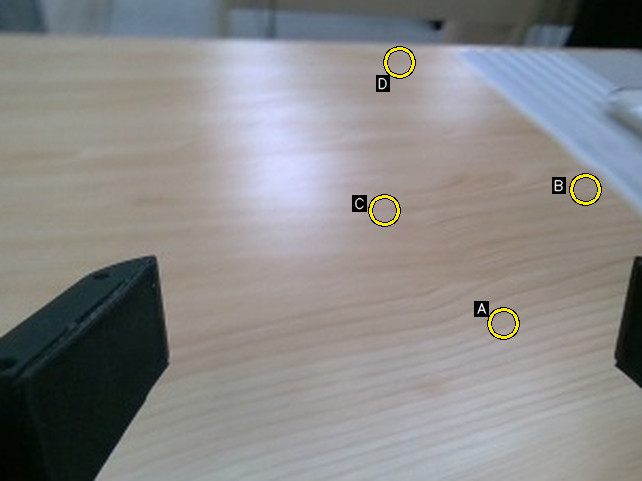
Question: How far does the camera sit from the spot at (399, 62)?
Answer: Its depth is about 46.9 cm.

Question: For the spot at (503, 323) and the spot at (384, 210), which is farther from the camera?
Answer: The spot at (384, 210) is further away.

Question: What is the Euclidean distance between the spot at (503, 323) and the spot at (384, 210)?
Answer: That's roughly 9.9 cm.

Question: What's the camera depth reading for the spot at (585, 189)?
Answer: Around 33.0 cm.

